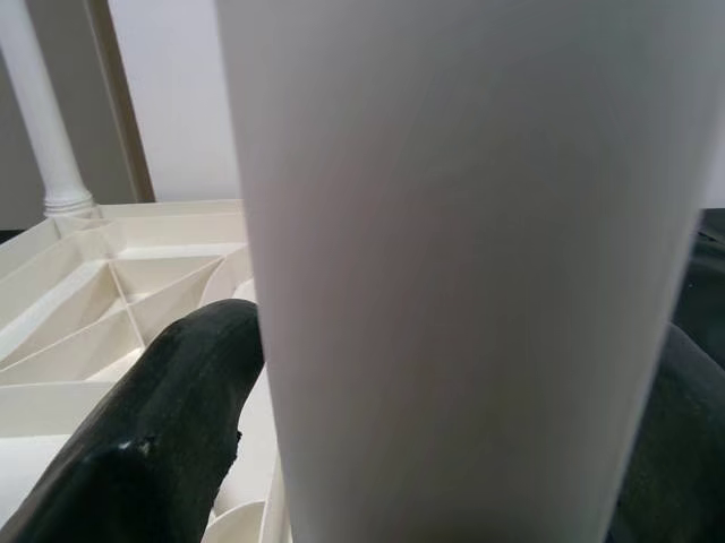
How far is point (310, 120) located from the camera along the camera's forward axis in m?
0.052

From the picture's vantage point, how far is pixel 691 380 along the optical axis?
2.50 inches

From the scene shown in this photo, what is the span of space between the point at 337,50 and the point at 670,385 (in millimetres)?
64

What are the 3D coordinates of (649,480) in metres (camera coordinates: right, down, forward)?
(0.042, 0.032, 0.067)

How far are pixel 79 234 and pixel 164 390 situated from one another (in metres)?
0.524

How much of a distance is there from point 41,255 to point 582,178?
1.754 ft

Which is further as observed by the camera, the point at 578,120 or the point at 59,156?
the point at 59,156

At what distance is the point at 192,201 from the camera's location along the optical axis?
21.64 inches

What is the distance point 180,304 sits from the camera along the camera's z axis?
377 millimetres

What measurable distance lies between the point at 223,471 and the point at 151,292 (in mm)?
407

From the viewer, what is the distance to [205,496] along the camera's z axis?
6.6 cm

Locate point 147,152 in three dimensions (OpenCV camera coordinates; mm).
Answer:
(-253, -133, 543)

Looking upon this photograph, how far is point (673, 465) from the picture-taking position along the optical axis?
6.3cm

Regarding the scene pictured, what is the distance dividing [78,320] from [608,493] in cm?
42.3

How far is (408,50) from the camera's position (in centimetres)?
4.5

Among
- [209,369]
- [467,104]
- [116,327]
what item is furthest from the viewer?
[116,327]

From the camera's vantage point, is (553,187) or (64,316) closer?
(553,187)

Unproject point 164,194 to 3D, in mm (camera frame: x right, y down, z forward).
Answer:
(-237, -85, 554)

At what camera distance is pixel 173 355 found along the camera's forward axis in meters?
0.066

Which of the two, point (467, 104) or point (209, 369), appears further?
point (209, 369)

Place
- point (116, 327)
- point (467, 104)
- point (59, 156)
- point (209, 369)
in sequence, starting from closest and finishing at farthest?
point (467, 104) → point (209, 369) → point (116, 327) → point (59, 156)

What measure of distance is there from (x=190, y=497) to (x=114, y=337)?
1.044 feet

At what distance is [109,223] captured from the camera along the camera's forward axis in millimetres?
509
